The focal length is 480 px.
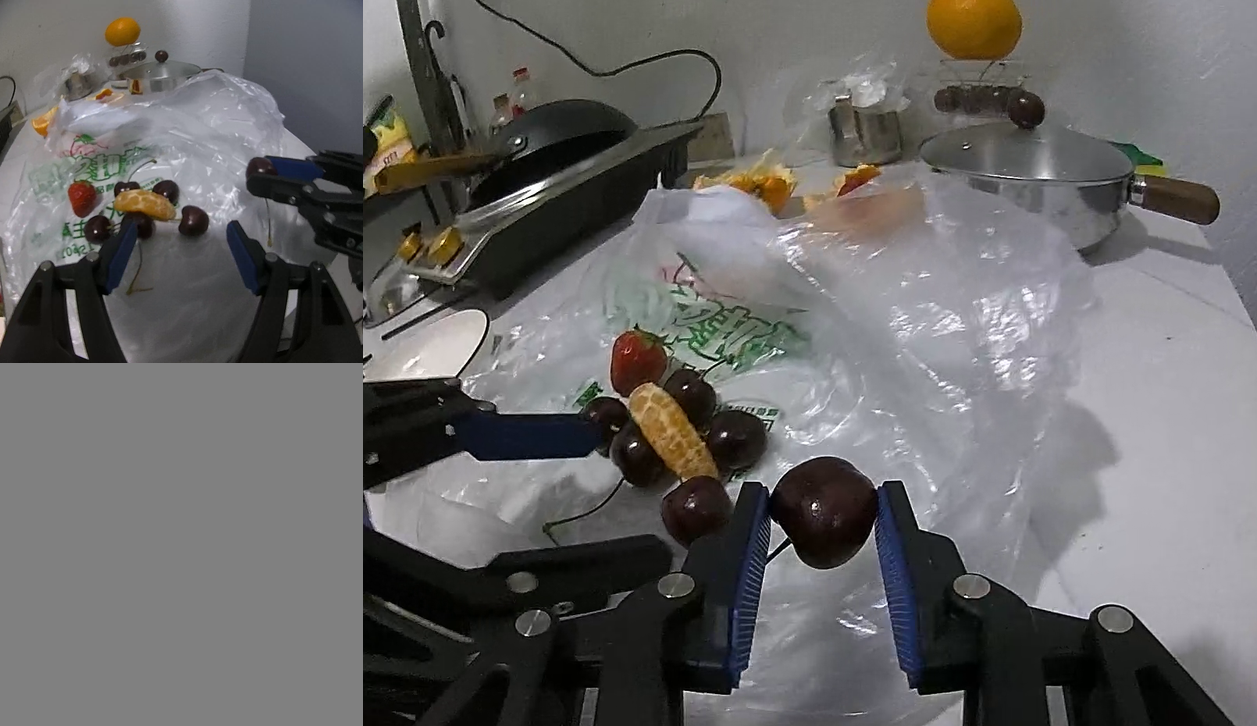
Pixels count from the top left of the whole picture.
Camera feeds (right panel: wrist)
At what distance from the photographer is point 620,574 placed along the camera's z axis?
0.120 metres

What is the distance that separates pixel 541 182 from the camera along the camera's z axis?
0.447m

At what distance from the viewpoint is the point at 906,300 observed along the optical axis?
0.166 metres

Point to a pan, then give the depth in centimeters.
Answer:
[550,165], 50.8 centimeters

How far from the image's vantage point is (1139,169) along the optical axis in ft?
1.307

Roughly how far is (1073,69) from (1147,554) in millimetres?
553

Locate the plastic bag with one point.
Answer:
(906, 326)

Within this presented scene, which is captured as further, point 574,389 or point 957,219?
point 574,389

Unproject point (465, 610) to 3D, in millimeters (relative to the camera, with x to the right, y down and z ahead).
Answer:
(-81, 57, 79)

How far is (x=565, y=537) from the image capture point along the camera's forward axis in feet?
0.618

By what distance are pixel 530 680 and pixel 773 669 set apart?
10.1 centimetres

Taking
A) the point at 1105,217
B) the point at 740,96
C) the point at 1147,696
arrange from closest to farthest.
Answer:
the point at 1147,696, the point at 1105,217, the point at 740,96

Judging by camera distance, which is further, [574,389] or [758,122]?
[758,122]

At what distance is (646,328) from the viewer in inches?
11.95

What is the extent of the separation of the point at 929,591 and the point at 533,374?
0.994 ft

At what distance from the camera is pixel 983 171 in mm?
284

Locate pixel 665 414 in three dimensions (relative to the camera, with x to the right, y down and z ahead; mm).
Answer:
(-60, 21, 191)

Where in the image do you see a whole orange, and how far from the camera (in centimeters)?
(975,17), 34.0 centimeters

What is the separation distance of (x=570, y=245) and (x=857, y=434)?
460mm

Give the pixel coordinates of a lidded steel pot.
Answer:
[1031, 185]

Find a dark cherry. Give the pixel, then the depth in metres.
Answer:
[825,519], 0.110 metres

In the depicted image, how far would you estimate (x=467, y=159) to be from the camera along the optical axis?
44.0 cm

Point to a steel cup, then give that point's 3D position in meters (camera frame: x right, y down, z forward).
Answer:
(865, 132), at (0.063, -0.267, 0.509)
